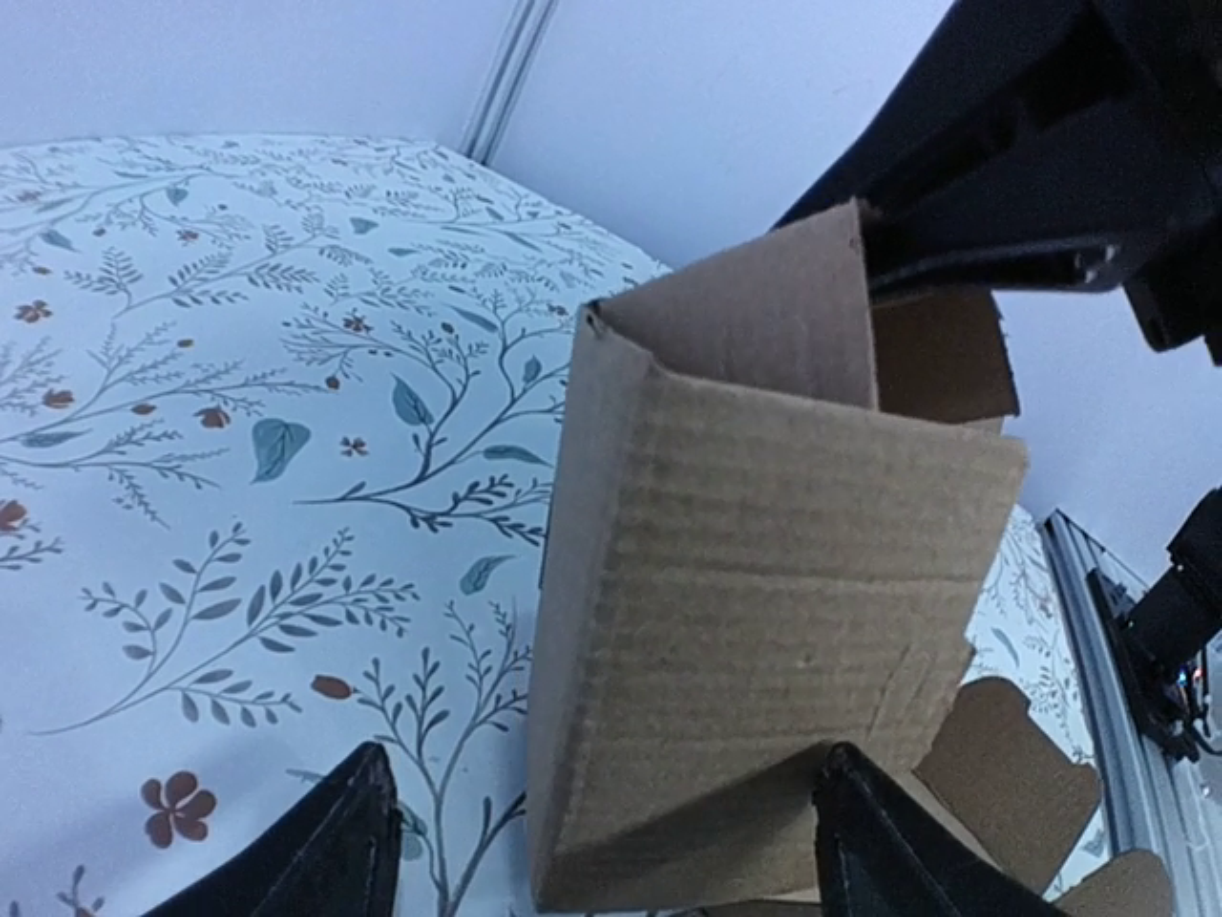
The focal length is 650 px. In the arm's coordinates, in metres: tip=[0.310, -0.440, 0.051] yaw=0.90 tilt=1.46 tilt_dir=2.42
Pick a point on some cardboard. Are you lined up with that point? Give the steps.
Cardboard: pixel (774, 545)
Spot straight below the gripper: (608, 785)
Offset right in the image ≈ 0.002 m
Offset up in the image ≈ 0.010 m
Image right, in the arm's axes = (cos(yaw), sin(yaw)) = (cos(0.90), sin(0.90)) = (0.622, 0.783)
Image up, in the arm's axes = (-sin(yaw), cos(yaw)) = (-0.783, 0.622)
Move = offset right · image right + offset up · image up = 0.002 · (0.622, 0.783) + 0.010 · (-0.783, 0.622) = (-0.007, 0.008) m
New position = tip + move = (0.310, -0.440) + (-0.007, 0.008) = (0.303, -0.432) m
Length of the move = √((-0.007)² + 0.008²) = 0.011 m
Lined up (within 0.02 m)? 0.011 < 0.02, so yes
